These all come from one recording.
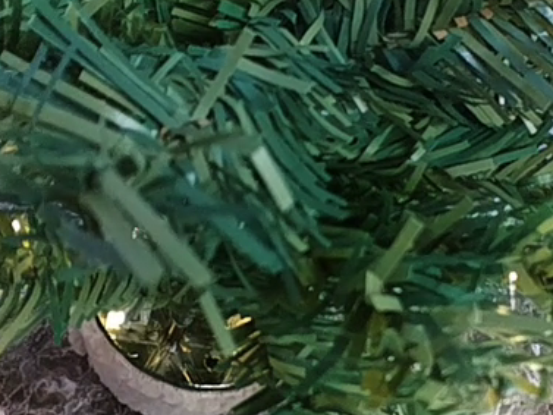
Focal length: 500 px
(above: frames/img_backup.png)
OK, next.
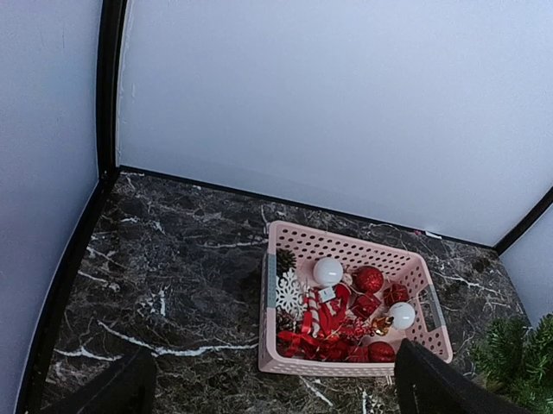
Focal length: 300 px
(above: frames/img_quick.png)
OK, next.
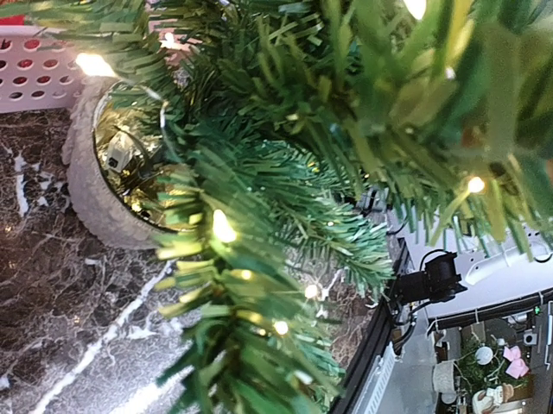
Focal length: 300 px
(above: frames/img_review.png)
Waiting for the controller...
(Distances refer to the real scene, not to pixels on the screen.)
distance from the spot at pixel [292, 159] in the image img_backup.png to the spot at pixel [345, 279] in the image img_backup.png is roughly 2.1 centimetres
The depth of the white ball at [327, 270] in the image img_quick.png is 45.5 centimetres.
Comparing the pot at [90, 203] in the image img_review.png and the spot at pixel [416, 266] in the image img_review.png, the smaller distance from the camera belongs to the pot at [90, 203] in the image img_review.png.
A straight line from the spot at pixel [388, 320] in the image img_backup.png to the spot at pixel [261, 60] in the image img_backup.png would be 4.6 centimetres long.
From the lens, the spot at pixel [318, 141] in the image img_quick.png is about 53.8 centimetres away.
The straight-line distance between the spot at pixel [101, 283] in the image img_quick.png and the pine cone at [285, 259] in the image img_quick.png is 27.7 centimetres.
